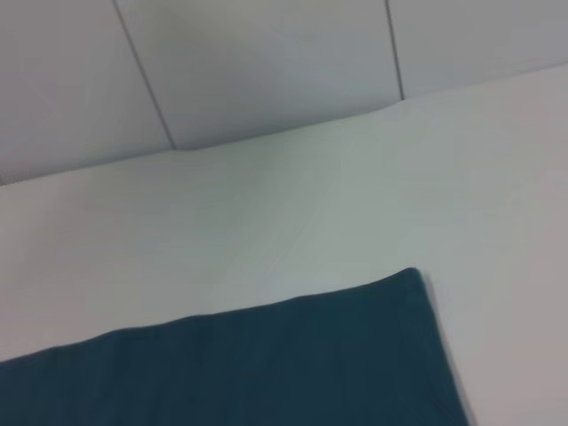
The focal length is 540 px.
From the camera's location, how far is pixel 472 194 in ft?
1.80

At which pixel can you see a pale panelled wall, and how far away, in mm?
[266,63], 813 mm

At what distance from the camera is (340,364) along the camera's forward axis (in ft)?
1.31

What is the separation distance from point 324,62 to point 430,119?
0.589 ft

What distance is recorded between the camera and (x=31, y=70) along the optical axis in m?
0.91

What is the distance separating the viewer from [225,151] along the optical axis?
859 mm

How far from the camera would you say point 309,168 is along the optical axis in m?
0.72

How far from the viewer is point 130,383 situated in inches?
17.65

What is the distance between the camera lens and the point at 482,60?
29.62 inches

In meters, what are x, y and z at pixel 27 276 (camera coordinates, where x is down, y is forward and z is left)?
(0.078, 0.682, 0.329)

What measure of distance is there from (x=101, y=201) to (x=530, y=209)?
0.60 metres

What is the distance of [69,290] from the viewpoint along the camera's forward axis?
61.9 centimetres

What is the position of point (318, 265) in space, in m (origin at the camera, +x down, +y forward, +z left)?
(0.050, 0.518, -0.028)

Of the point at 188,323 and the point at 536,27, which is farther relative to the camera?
the point at 536,27

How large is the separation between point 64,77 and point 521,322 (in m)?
0.80

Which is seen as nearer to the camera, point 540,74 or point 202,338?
point 202,338

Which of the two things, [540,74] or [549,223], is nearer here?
[549,223]

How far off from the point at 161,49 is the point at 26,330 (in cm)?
46.8
